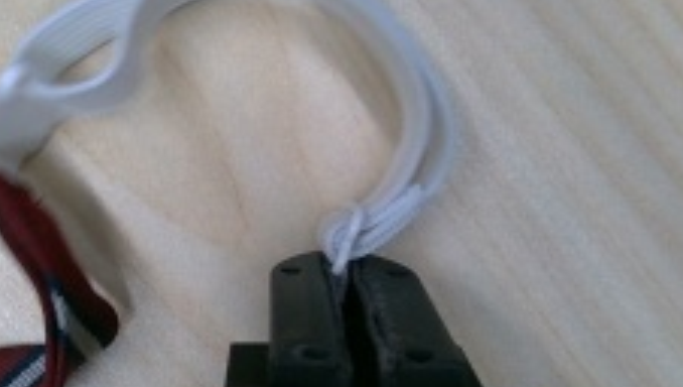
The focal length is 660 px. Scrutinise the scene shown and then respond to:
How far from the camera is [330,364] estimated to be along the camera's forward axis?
0.071m

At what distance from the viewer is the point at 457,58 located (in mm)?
117

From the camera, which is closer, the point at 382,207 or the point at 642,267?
the point at 382,207

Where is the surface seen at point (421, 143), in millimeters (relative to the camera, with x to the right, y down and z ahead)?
(12, -8, 109)

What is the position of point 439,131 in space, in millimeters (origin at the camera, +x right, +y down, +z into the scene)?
(16, -10, 114)

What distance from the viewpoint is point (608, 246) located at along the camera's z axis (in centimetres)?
12.1

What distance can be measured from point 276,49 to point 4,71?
0.147 feet

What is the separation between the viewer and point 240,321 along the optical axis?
0.111 metres

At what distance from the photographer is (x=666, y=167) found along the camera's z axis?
0.123 metres

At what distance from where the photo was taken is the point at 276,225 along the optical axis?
0.112 metres

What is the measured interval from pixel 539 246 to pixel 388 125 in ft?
0.112

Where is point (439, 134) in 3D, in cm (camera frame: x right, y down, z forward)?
(1.6, -1.0, 11.4)

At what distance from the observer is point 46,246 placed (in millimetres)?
102

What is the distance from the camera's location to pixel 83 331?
0.343 ft

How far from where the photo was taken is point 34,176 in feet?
0.350

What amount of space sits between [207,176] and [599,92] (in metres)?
0.069

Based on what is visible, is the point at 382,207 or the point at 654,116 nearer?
the point at 382,207

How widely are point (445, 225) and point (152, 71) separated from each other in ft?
0.185

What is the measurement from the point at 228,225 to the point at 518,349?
0.183 ft

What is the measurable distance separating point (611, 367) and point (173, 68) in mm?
93
